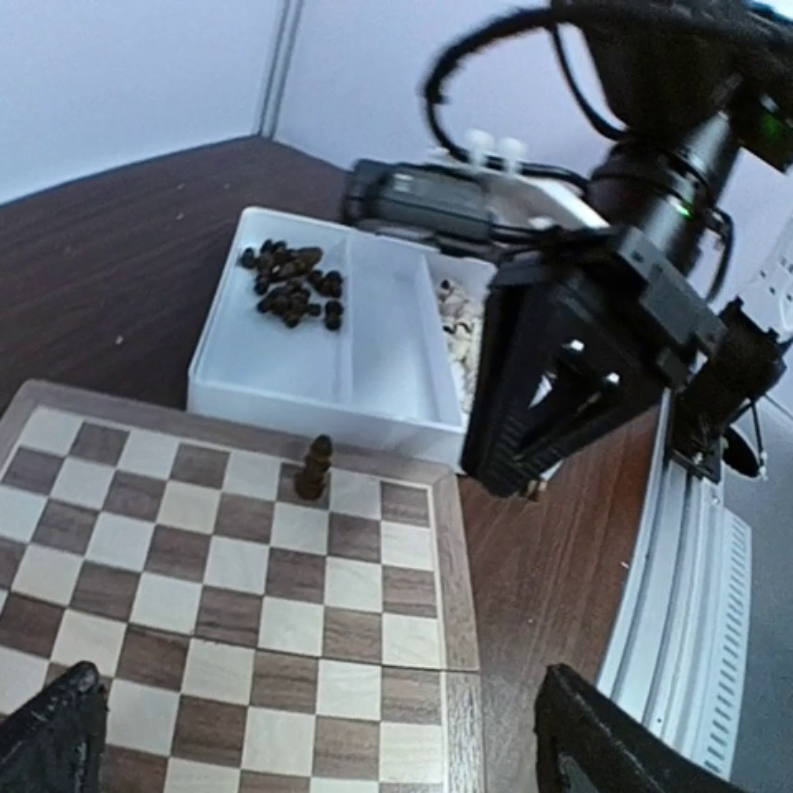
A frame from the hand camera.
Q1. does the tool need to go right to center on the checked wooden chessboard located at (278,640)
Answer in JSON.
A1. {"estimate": false}

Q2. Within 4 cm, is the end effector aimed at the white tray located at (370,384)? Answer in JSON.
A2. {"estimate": false}

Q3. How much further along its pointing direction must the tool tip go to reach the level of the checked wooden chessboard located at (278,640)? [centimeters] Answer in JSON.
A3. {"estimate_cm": 11.9}

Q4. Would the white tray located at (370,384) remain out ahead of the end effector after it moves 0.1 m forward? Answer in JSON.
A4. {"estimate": true}

